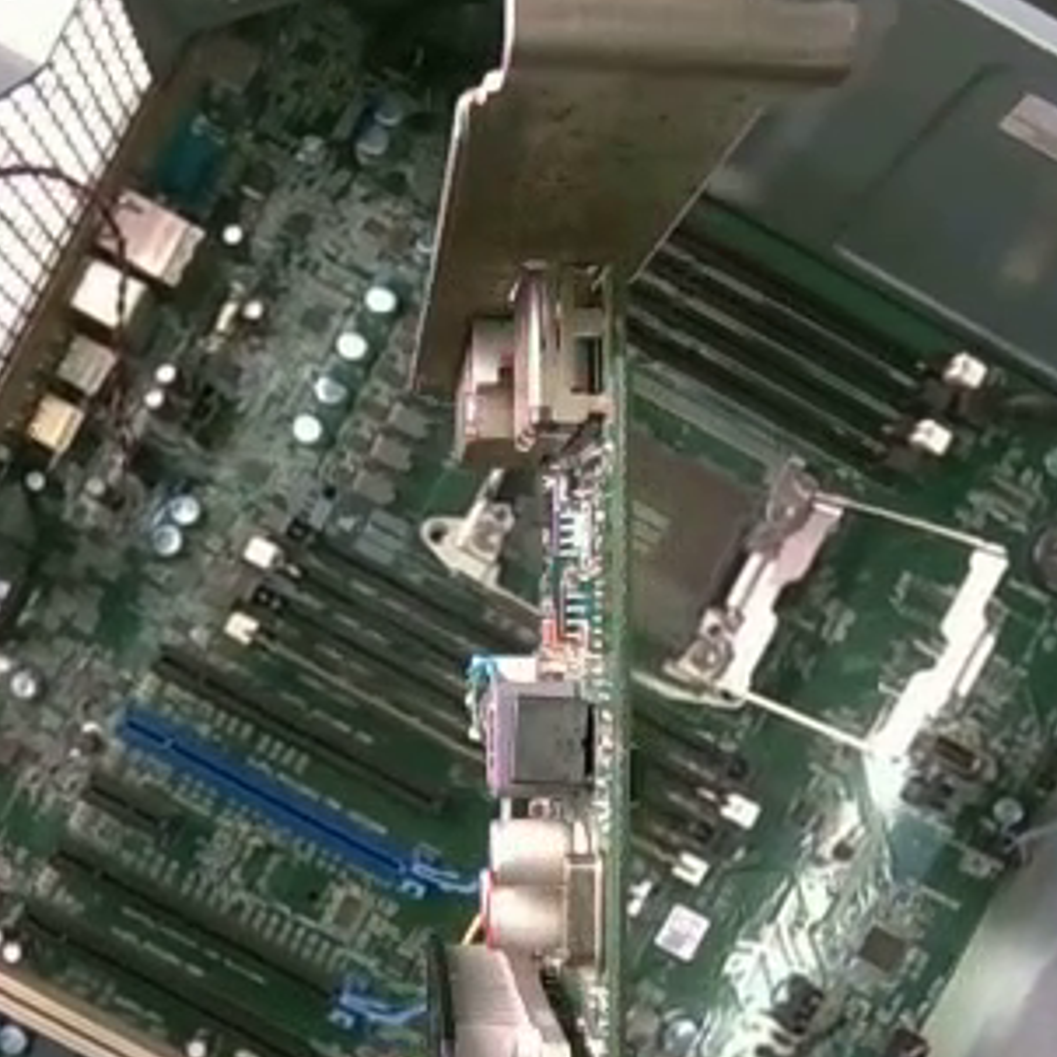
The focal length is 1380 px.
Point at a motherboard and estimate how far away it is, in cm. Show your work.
Location: (194, 845)
Edge pixels: (0, 483), (949, 964)
Size in the image = sqrt((949 - 0)**2 + (964 - 483)**2) = 1064 px
Real size ~ 30.0 cm
Depth = focal length * real size / size in the image = 1380 * 30.0 / 1064 = 38.9 cm
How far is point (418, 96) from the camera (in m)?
0.39
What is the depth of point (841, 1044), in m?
0.40
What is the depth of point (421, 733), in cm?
38.9
